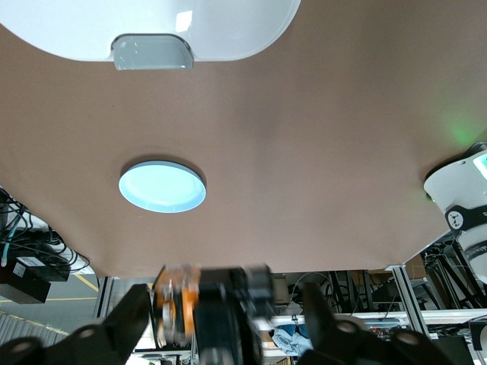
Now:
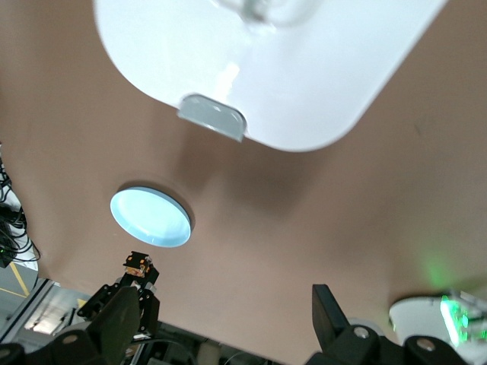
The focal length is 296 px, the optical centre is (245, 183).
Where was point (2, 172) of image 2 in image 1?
[14, 201]
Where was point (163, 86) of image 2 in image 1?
[84, 42]
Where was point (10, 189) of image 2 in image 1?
[30, 214]
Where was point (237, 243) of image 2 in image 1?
[253, 179]
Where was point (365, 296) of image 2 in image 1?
[395, 181]
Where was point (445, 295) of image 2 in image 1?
[476, 151]
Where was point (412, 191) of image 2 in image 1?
[408, 52]
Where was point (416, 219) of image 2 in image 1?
[421, 82]
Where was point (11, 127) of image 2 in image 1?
out of view
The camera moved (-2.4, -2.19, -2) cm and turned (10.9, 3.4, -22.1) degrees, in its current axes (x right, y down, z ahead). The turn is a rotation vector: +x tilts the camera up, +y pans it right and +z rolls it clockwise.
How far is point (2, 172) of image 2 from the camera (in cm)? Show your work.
In image 1: (14, 201)
Lens distortion: small
Without the rotation = (14, 201) rotated by (-10.9, -3.4, 22.1) degrees = (-16, 162)
Shift in x = -16 − 2 = -18 px
Pixels from centre = -16 − 245 = -261 px
Depth = (focal length × move right − pixels from centre × move ahead) ÷ shift = (296 × (-2.4) − (-261) × (-2)) ÷ (-18) = (-710.4 − 522) ÷ (-18) = -1232.4 ÷ (-18) = 68.5 cm
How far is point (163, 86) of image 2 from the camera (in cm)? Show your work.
In image 1: (84, 42)
Lens distortion: small
Without the rotation = (84, 42) rotated by (-10.9, -3.4, 22.1) degrees = (128, 53)
Shift in x = 128 − 163 = -35 px
Pixels from centre = 128 − 245 = -117 px
Depth = (focal length × move right − pixels from centre × move ahead) ÷ shift = (296 × (-2.4) − (-117) × (-2)) ÷ (-35) = (-710.4 − 234) ÷ (-35) = -944.4 ÷ (-35) = 27.0 cm
